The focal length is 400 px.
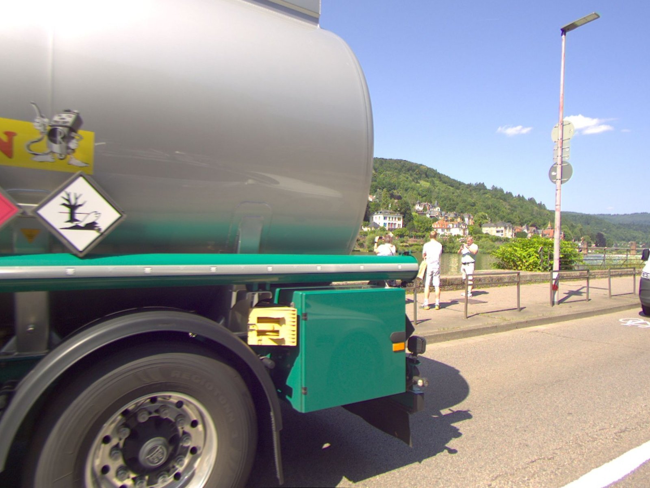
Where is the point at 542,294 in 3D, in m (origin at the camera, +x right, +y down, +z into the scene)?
(6.34, 1.42, 12.00)

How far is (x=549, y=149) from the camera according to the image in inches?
432

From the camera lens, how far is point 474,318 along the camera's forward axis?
8153 mm

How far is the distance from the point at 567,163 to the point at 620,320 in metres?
3.98

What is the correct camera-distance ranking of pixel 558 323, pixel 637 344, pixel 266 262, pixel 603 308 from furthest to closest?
pixel 603 308 → pixel 558 323 → pixel 637 344 → pixel 266 262

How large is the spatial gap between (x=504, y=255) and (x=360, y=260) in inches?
819

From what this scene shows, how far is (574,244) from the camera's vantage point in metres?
19.4

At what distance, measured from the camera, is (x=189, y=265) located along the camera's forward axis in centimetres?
191

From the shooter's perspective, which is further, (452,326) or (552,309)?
(552,309)

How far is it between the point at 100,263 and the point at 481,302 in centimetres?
977

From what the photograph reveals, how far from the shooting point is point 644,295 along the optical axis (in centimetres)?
995

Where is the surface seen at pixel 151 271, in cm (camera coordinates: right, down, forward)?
(-81, 12, 182)

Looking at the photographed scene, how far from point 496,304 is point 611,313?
105 inches

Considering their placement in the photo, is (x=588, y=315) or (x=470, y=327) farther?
(x=588, y=315)

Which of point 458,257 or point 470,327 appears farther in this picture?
point 458,257

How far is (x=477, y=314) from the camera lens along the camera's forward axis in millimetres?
8513

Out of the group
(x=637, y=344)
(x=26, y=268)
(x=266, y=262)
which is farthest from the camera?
(x=637, y=344)

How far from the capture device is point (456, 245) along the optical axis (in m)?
11.9

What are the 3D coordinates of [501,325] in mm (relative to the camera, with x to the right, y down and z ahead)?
(3513, 1562, 8109)

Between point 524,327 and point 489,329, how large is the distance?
760 millimetres

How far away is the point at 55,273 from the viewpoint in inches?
63.7

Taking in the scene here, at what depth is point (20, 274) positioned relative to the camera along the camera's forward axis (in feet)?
5.10

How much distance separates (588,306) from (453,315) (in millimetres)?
4362
